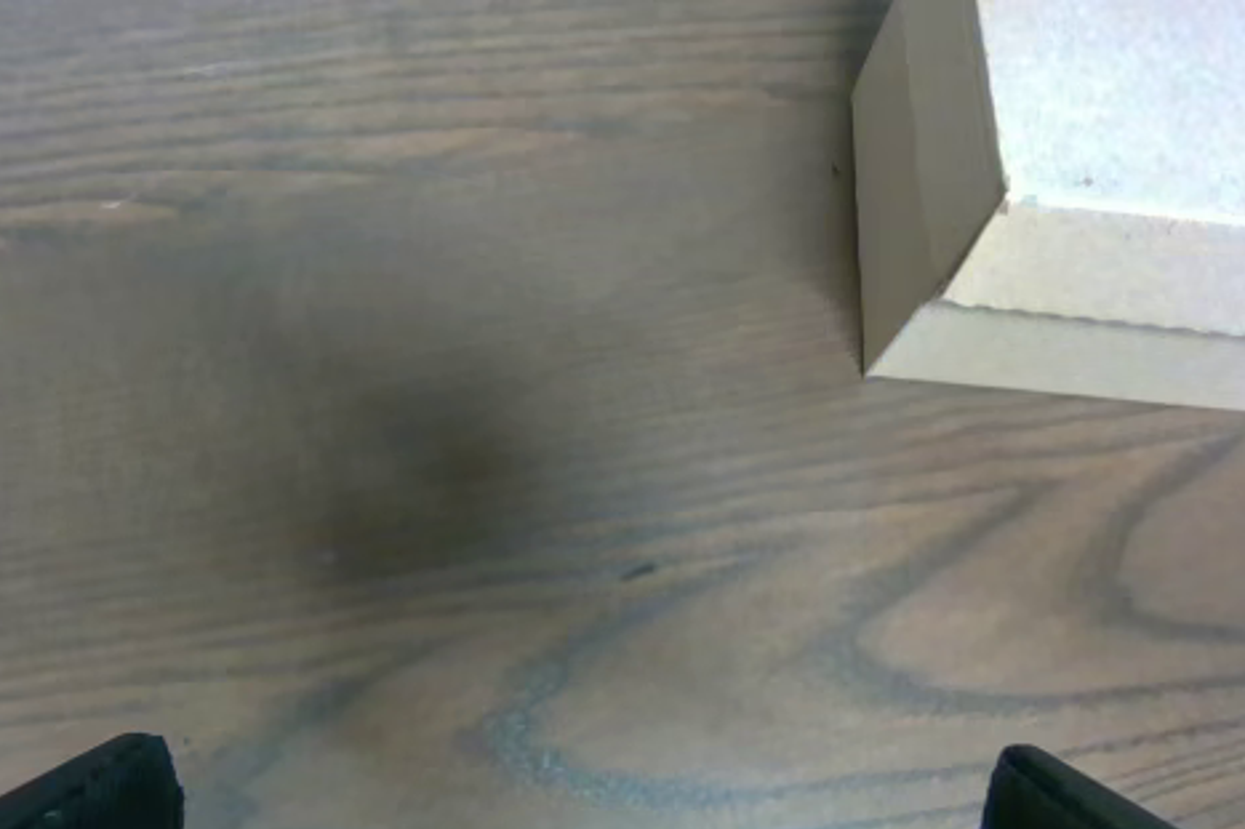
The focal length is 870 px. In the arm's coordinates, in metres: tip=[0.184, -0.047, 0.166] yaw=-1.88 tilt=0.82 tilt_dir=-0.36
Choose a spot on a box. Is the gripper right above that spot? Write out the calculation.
Box: pixel (1139, 158)
Where the gripper would land: (539, 801)
Error right in the picture ≈ 0.149 m
Error up in the picture ≈ 0.155 m
Picture right, in the arm's axes = (cos(yaw), sin(yaw)) = (cos(-1.88), sin(-1.88)) = (-0.304, -0.953)
Picture up, in the arm's axes = (-sin(yaw), cos(yaw)) = (0.953, -0.304)
Move = error right × picture right + error up × picture up = 0.149 × (-0.304, -0.953) + 0.155 × (0.953, -0.304) = (0.102, -0.189) m
Target = tip + move = (0.184, -0.047) + (0.102, -0.189) = (0.286, -0.236) m
Distance to move = √(0.102² + (-0.189)²) = 0.215 m
Lined up (within 0.02 m)? 0.215 ≥ 0.02, so no
